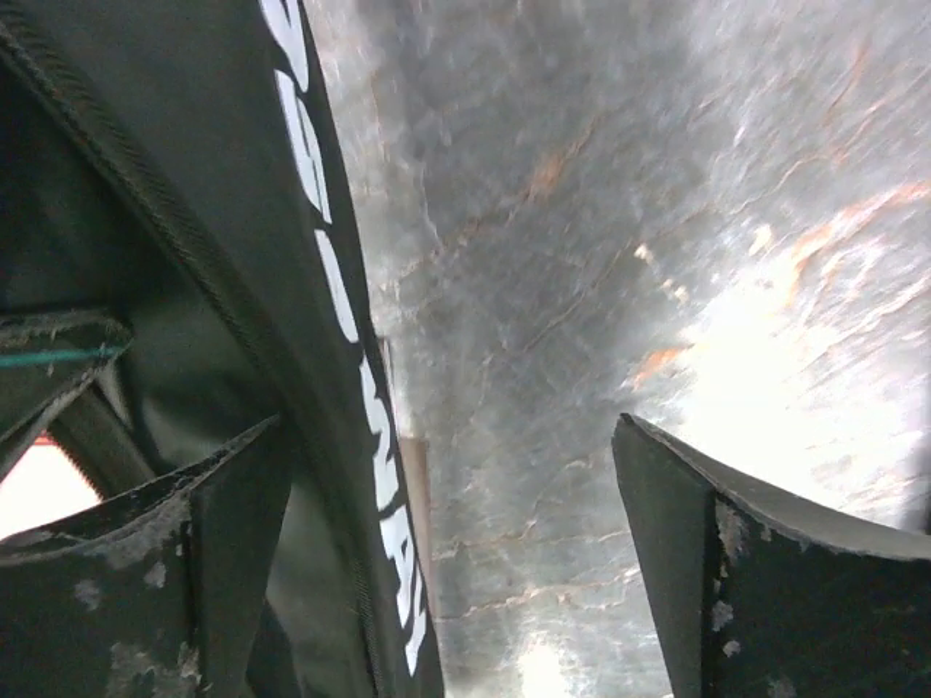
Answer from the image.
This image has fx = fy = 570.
Before grasping the bag at [137, 309], should you move the gripper right? no
